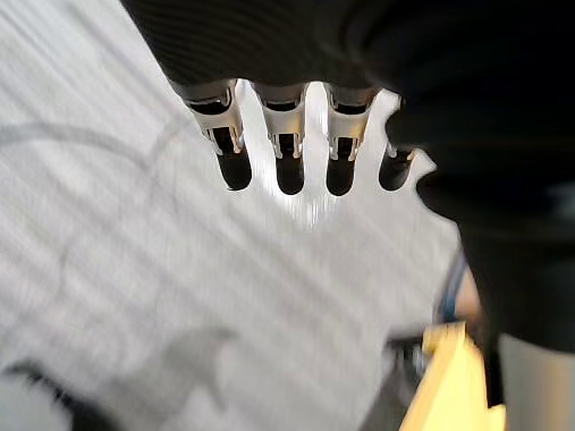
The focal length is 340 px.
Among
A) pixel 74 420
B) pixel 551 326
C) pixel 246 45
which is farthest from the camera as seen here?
pixel 74 420

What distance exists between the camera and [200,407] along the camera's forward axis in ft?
1.660

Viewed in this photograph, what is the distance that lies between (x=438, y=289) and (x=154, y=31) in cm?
85.1

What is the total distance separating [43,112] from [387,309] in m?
0.703

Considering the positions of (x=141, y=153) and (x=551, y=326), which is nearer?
(x=551, y=326)

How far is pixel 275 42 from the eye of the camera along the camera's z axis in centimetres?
7.9

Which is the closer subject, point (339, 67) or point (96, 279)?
point (339, 67)

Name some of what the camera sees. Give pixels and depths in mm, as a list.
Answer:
- grey floor (110, 245): 538 mm

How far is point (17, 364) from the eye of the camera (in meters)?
0.442

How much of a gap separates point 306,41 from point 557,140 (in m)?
0.055

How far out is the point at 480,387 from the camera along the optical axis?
19.92 inches

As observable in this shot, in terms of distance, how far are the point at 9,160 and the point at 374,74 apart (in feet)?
2.022

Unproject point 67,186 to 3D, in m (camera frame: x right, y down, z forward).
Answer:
(-0.327, -0.041, 0.542)

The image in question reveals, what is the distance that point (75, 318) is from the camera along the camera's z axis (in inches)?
19.12

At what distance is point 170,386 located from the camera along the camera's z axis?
0.501 m

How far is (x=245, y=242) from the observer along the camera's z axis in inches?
24.94

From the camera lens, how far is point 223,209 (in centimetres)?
63.9

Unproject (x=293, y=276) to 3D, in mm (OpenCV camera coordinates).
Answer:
(12, 117, 650)
